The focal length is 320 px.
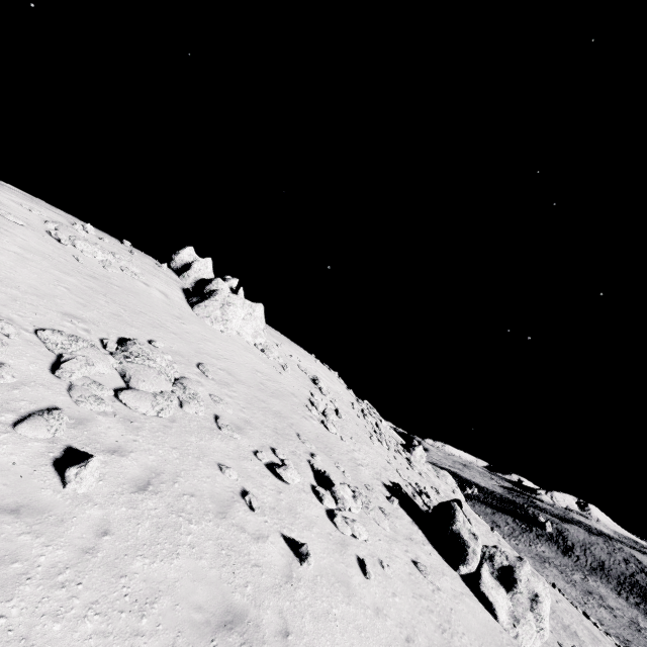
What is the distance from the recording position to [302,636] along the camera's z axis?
6.86 meters

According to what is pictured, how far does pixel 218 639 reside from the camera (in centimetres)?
571

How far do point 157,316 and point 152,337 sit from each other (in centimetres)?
271

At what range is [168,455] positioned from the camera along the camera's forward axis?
28.7ft

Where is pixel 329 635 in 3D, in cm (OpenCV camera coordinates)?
(13, 708, 734)

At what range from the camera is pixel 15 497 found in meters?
5.51

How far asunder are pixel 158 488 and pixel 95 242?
18.4 m

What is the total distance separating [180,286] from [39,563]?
832 inches

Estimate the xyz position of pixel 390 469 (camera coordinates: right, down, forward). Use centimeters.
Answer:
(499, 1084, 2402)

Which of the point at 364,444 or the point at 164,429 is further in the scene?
the point at 364,444

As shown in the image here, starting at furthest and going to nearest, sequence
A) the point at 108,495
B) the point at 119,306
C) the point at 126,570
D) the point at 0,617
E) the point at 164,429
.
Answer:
1. the point at 119,306
2. the point at 164,429
3. the point at 108,495
4. the point at 126,570
5. the point at 0,617

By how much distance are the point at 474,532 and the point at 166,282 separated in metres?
24.1

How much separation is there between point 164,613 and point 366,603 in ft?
20.2

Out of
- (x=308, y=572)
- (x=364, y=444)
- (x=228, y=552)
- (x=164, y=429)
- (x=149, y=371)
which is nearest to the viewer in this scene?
(x=228, y=552)

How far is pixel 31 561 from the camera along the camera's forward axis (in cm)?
491

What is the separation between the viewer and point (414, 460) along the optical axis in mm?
39906

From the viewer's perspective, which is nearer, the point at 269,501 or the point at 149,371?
the point at 269,501

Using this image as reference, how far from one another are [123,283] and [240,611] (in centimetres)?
1623

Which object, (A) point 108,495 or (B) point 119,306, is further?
(B) point 119,306

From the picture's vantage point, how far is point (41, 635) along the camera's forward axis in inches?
170

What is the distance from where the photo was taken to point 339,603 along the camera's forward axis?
332 inches

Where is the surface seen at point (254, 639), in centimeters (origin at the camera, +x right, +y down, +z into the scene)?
(-131, 599, 613)

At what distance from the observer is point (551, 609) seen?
22.6 metres
